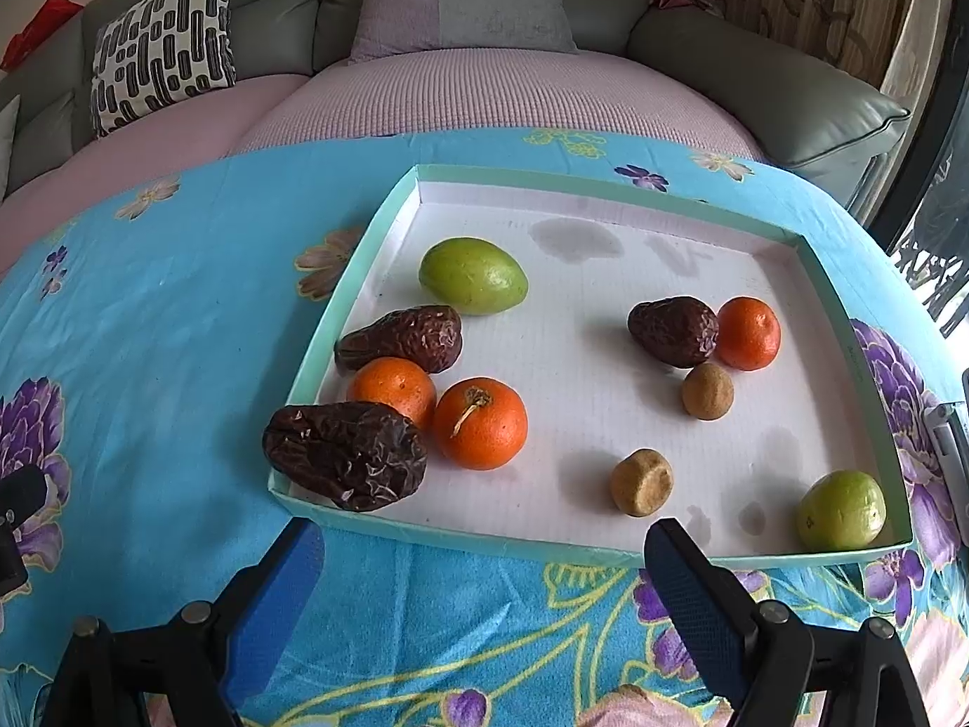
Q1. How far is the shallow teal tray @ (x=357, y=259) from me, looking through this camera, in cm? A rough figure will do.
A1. 21

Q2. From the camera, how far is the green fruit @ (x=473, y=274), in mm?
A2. 194

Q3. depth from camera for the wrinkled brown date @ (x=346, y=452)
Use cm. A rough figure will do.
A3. 13

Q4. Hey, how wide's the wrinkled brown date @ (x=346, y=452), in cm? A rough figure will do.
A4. 4

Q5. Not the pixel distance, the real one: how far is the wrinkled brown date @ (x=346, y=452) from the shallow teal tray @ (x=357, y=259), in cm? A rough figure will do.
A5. 12

